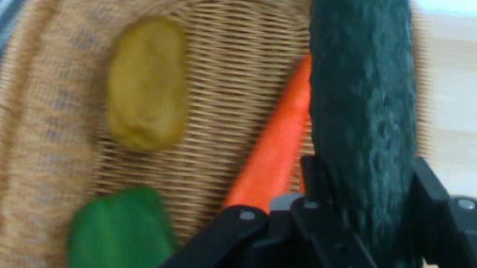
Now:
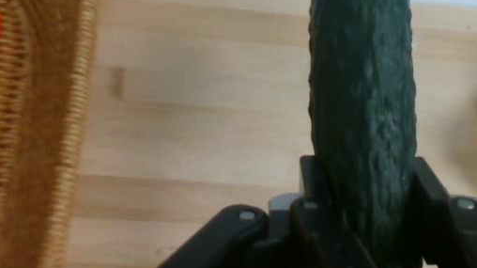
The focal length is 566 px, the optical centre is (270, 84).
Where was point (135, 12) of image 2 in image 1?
hidden
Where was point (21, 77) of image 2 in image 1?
hidden
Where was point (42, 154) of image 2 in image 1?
hidden
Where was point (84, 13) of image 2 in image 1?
[423, 68]
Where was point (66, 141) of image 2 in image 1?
hidden
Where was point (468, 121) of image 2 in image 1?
out of view
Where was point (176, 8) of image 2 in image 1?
[450, 44]
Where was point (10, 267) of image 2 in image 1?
hidden
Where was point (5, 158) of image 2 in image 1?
hidden
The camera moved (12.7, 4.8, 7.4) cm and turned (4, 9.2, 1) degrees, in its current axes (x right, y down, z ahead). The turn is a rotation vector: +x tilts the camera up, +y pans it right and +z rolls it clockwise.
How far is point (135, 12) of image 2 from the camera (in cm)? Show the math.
In image 1: hidden, so can't triangulate
Estimated depth ≈ 36.9 cm
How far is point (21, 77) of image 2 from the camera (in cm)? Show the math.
In image 1: hidden, so can't triangulate
Estimated depth ≈ 33.5 cm
